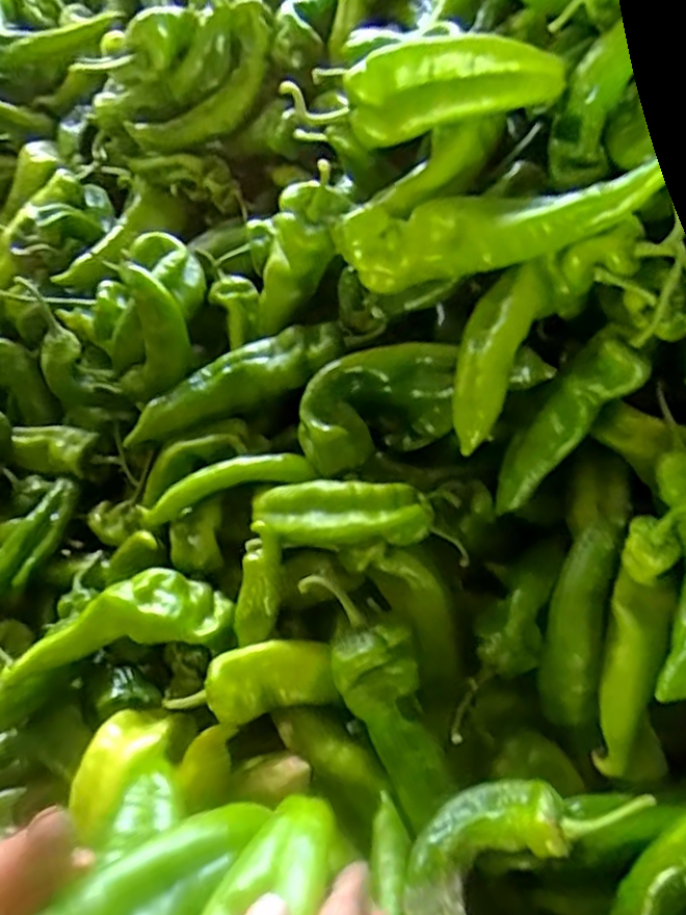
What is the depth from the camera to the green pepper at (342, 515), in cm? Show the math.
Edge pixels: (252, 515), (433, 515)
True size across the line of sight ≈ 12.0 cm
Size in the image = 433 − 252 = 181 px
Focal length ≈ 680 px
Distance from the camera = focal length × true size ÷ size in the image = 680 × 12.0 ÷ 181 = 45.1 cm
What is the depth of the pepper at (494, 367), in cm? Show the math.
Edge pixels: (536, 263), (460, 450)
True size across the line of sight ≈ 12.7 cm
Size in the image = √((536 − 460)² + (450 − 263)²) = 202 px
Distance from the camera = focal length × true size ÷ size in the image = 680 × 12.7 ÷ 202 = 42.8 cm
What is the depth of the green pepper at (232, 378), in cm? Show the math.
Edge pixels: (125, 439), (341, 349)
True size across the line of sight ≈ 17.9 cm
Size in the image = √((341 − 125)² + (439 − 349)²) = 234 px
Distance from the camera = focal length × true size ÷ size in the image = 680 × 17.9 ÷ 234 = 52.0 cm
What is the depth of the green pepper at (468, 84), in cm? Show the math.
Edge pixels: (350, 118), (563, 61)
True size across the line of sight ≈ 14.2 cm
Size in the image = √((563 − 350)² + (118 − 61)²) = 220 px
Distance from the camera = focal length × true size ÷ size in the image = 680 × 14.2 ÷ 220 = 43.9 cm
